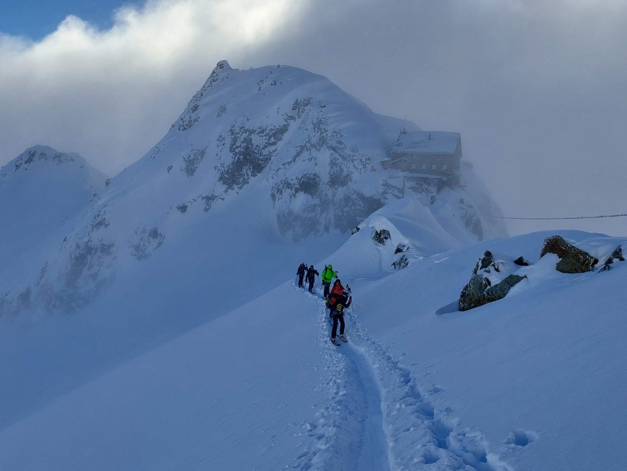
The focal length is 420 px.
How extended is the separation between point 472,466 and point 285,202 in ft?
246

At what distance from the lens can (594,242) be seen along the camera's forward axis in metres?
13.4

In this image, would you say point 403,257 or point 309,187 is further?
point 309,187

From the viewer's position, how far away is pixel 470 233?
231ft

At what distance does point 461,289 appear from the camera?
696 inches

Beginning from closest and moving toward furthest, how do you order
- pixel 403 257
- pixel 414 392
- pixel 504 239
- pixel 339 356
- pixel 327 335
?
1. pixel 414 392
2. pixel 339 356
3. pixel 327 335
4. pixel 504 239
5. pixel 403 257

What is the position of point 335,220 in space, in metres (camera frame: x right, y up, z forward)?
(3.87, 2.67, 74.27)

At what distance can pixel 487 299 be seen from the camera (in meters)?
14.0

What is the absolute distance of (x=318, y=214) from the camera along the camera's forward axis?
75634 millimetres

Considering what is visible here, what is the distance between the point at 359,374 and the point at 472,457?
18.9ft

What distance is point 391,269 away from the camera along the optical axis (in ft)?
103

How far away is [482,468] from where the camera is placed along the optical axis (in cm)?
519

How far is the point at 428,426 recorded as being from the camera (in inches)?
262

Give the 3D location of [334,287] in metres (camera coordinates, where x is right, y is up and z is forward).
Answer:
(0.79, -1.91, 15.62)

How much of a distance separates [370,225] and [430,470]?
37.0 metres

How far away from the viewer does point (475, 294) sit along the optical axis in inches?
570

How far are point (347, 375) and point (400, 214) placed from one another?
32.4m

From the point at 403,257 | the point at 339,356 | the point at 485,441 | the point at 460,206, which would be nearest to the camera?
the point at 485,441

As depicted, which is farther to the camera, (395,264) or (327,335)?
(395,264)

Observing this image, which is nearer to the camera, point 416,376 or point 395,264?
point 416,376

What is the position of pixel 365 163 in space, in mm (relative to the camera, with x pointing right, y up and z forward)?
(9496, 13226, 77274)

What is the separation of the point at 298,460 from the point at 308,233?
6896 cm

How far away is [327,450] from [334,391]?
2.76 metres
